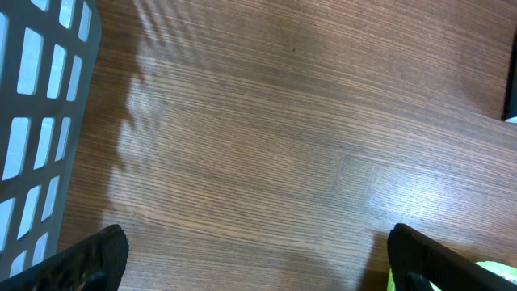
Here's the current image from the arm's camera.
the dark grey slatted plastic basket at column 49, row 27 camera range - 13.3 cm.
in-hand camera vertical offset from the gripper's centerline to the dark grey slatted plastic basket at column 49, row 27 - Up 6.8 cm.
side offset from the jaws to the dark grey slatted plastic basket at column 49, row 27 - Left 10.7 cm.
